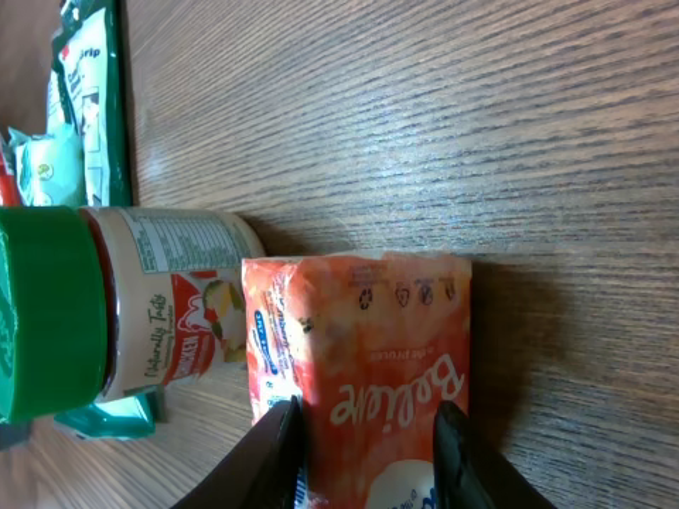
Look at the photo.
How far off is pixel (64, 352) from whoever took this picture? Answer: 5.1 in from the camera.
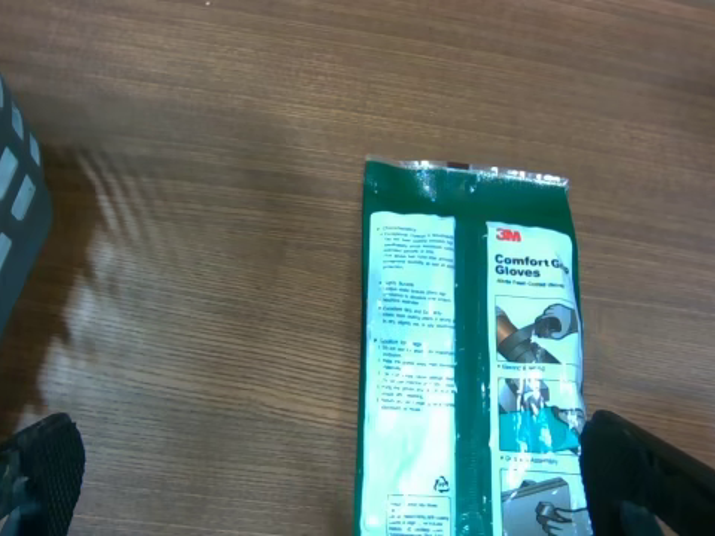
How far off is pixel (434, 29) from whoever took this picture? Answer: 14.5 in from the camera.
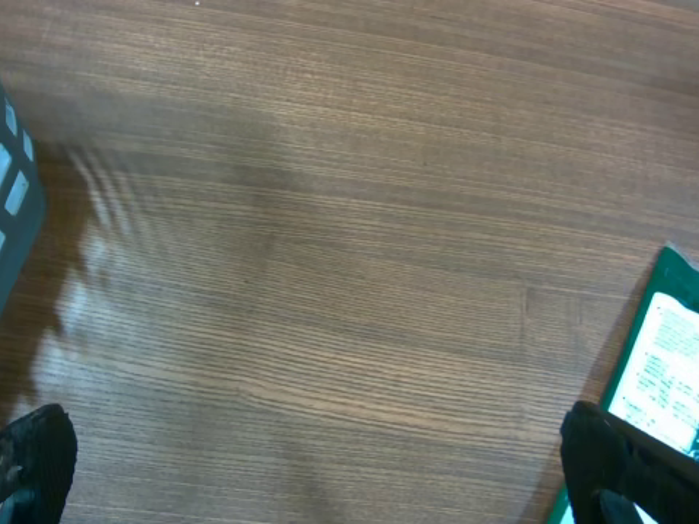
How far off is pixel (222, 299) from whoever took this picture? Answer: 10.8 in from the camera.
